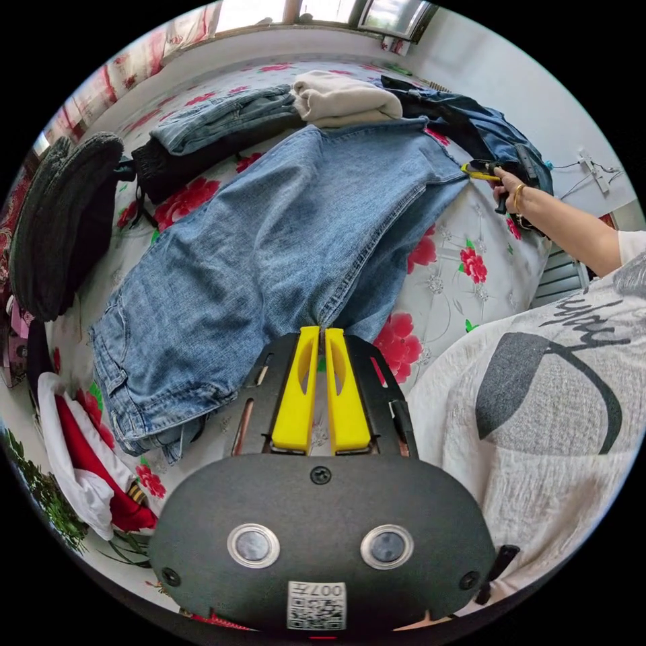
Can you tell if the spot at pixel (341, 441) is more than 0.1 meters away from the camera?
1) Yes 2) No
2

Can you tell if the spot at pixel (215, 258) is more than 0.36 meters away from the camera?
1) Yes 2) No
2

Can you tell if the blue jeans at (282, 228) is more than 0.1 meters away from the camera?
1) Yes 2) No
1

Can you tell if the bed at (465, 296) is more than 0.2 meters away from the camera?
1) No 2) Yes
2

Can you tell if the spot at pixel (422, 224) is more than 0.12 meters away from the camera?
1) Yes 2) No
1

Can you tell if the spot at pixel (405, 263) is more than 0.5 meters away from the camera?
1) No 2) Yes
1

